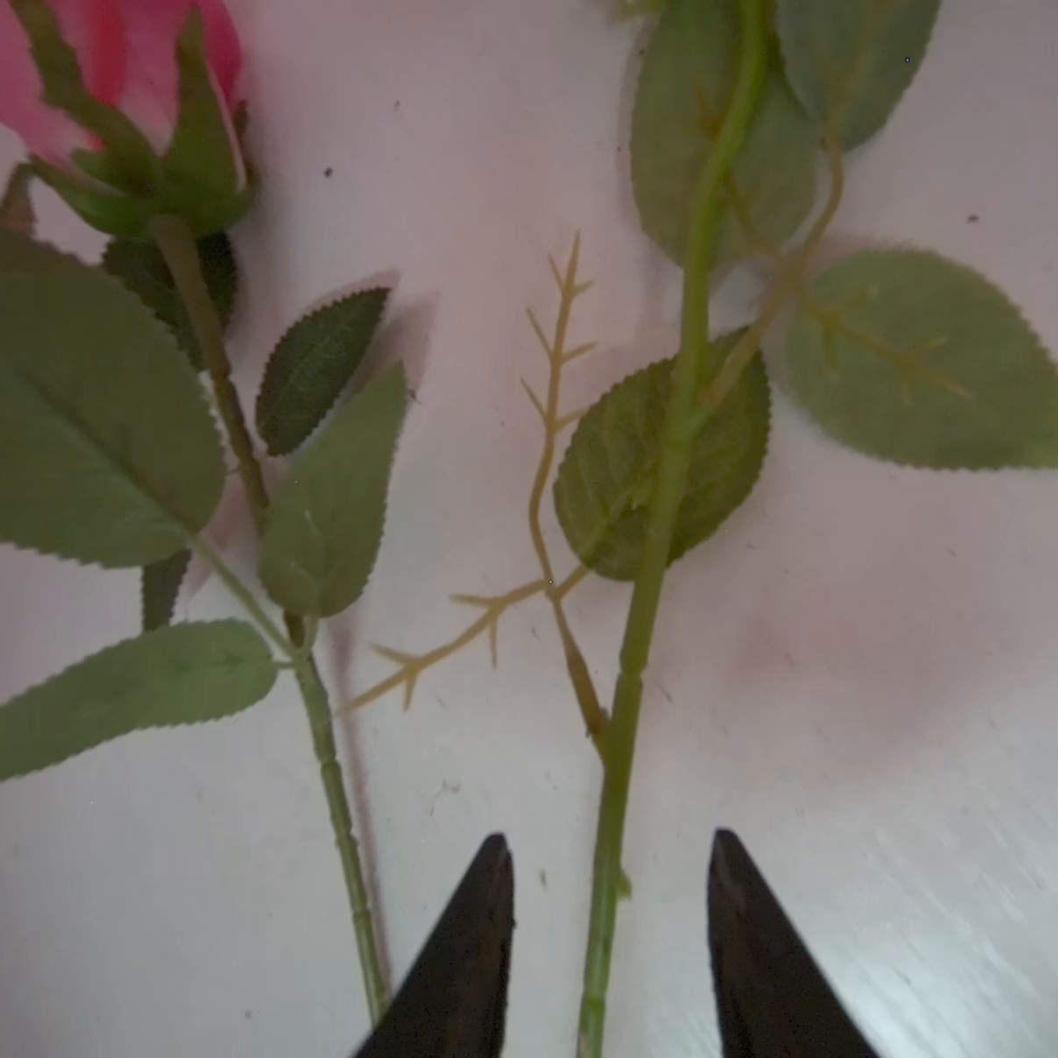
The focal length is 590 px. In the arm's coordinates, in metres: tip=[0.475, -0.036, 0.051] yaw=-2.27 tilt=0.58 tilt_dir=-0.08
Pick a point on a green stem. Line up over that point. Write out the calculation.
Green stem: at (634, 659)
Spot straight below the gripper: (647, 779)
Error right in the picture ≈ -0.001 m
Error up in the picture ≈ 0.025 m
Picture right, in the arm's axes = (cos(yaw), sin(yaw)) = (cos(-2.27), sin(-2.27)) = (-0.644, -0.765)
Picture up, in the arm's axes = (-sin(yaw), cos(yaw)) = (0.765, -0.644)
Move = error right × picture right + error up × picture up = -0.001 × (-0.644, -0.765) + 0.025 × (0.765, -0.644) = (0.020, -0.015) m
New position = tip + move = (0.475, -0.036) + (0.020, -0.015) = (0.495, -0.051) m
Length of the move = √(0.020² + (-0.015)²) = 0.025 m
Lined up before the move (within 0.02 m)? 0.025 ≥ 0.02, so no
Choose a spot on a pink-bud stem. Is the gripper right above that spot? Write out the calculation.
Pink-bud stem: at (327, 733)
Spot straight below the gripper: (647, 779)
Error right in the picture ≈ -0.079 m
Error up in the picture ≈ 0.004 m
Picture right, in the arm's axes = (cos(yaw), sin(yaw)) = (cos(-2.27), sin(-2.27)) = (-0.644, -0.765)
Picture up, in the arm's axes = (-sin(yaw), cos(yaw)) = (0.765, -0.644)
Move = error right × picture right + error up × picture up = -0.079 × (-0.644, -0.765) + 0.004 × (0.765, -0.644) = (0.054, 0.058) m
New position = tip + move = (0.475, -0.036) + (0.054, 0.058) = (0.529, 0.022) m
Length of the move = √(0.054² + 0.058²) = 0.079 m
Lined up (within 0.02 m)? 0.079 ≥ 0.02, so no
